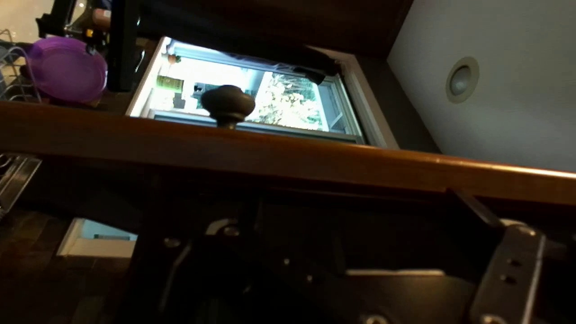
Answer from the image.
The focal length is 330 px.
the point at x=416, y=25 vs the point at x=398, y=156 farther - The point at x=416, y=25
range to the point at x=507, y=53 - 1151 mm
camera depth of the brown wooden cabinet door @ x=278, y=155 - 145 mm
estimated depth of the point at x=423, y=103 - 1595 mm
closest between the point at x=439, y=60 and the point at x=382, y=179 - The point at x=382, y=179
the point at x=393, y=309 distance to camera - 83 mm
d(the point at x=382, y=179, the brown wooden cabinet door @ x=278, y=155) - 49 mm
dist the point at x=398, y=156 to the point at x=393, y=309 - 87 mm
